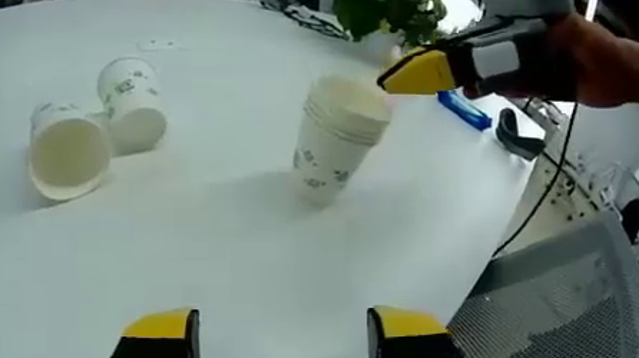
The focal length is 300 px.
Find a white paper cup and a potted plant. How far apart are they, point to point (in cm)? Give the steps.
White paper cup: at (347, 116), depth ≈ 22.4 cm
Potted plant: at (376, 2), depth ≈ 67.0 cm
Gap in the image plane ≈ 43.6 cm
Depth gap = 67.0 - 22.4 = 44.6 cm
Straight-line distance = sqrt(gap in the image plane^2 + depth gap^2) = sqrt(43.6^2 + 44.6^2) = 62.4 cm
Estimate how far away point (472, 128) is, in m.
0.672
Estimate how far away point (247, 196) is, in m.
0.281
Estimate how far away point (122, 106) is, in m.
0.247
